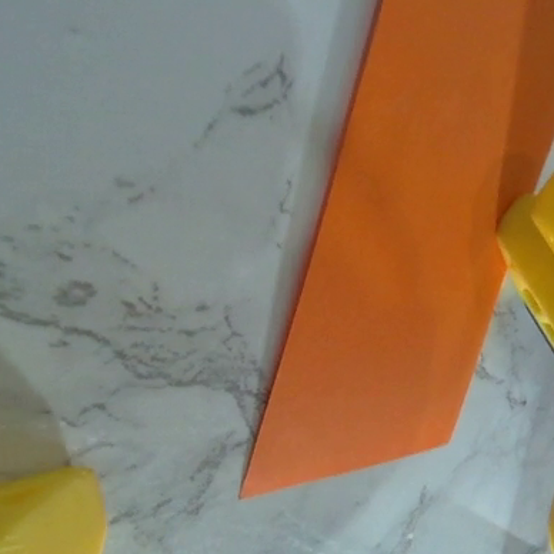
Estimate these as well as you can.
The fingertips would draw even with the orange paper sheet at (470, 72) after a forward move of 7.7 cm.
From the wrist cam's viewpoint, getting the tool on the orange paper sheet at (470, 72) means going up.
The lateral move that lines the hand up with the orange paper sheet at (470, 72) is 3.3 cm right.
